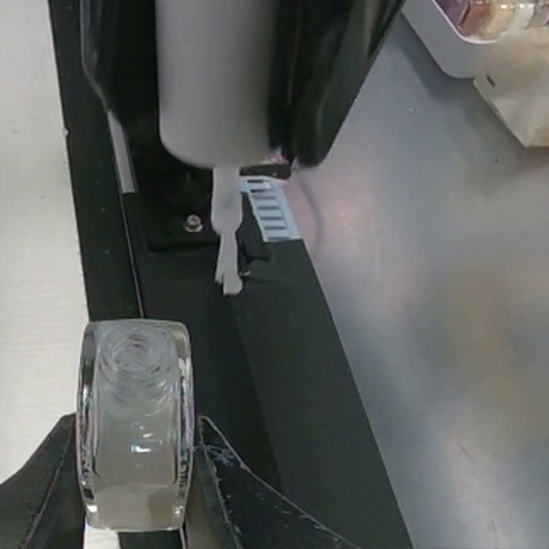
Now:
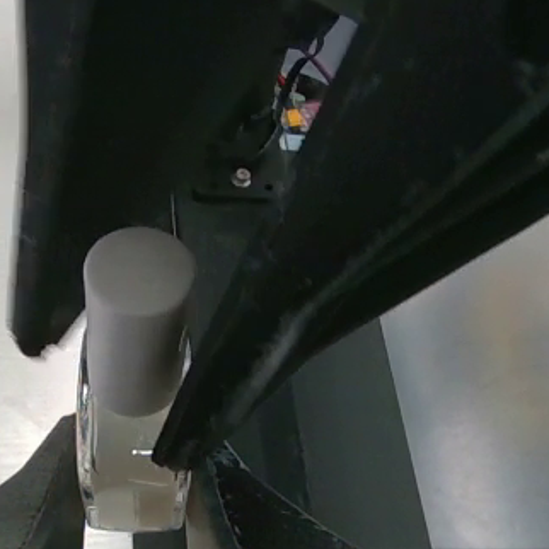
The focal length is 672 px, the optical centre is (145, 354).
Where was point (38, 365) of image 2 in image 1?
[18, 432]
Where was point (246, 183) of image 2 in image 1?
[198, 228]
